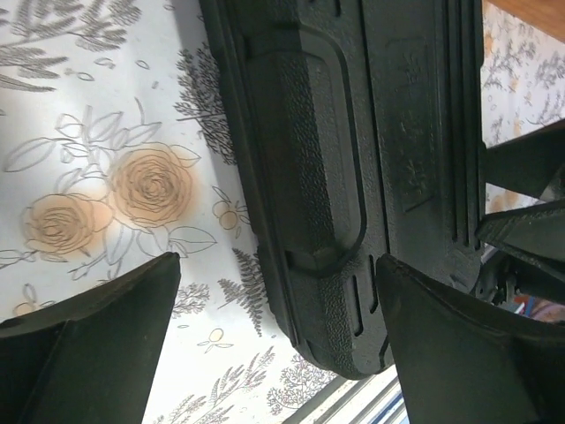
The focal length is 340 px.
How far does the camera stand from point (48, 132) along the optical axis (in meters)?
0.138

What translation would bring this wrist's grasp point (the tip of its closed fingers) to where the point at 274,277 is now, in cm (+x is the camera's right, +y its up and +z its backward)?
(-0.1, -1.4, -3.1)

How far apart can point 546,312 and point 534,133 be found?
13.74 inches

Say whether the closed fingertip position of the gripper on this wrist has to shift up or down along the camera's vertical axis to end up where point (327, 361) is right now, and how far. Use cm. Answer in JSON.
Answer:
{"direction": "down", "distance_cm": 5.5}

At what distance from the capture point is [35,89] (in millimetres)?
134

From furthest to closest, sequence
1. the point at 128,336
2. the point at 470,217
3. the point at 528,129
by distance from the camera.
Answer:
the point at 528,129 → the point at 470,217 → the point at 128,336

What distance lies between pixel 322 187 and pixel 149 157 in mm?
84

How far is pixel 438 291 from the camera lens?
0.098 metres

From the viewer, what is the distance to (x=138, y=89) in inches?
6.09

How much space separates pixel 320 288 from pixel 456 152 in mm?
107

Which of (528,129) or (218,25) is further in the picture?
(528,129)

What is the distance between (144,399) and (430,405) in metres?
0.088

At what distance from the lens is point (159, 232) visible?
0.169 m

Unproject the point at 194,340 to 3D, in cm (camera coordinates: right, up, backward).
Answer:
(-5.0, -6.8, -18.8)

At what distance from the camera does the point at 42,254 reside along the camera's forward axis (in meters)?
0.143

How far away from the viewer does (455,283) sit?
0.679 feet

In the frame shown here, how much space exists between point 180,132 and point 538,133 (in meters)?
0.210

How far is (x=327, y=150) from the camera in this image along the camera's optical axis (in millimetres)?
135

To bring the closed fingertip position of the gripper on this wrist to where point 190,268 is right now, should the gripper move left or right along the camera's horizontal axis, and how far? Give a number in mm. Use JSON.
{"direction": "left", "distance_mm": 46}

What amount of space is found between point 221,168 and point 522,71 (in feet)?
1.165

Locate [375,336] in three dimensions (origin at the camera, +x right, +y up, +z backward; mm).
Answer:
(46, -60, -171)

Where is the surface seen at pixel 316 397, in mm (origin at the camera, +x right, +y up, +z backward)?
(23, -134, -251)

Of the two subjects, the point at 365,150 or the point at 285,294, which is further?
the point at 285,294

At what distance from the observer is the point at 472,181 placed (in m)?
0.198

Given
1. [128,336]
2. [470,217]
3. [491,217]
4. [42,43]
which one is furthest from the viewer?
[470,217]

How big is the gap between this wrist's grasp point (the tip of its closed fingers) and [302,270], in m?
0.017
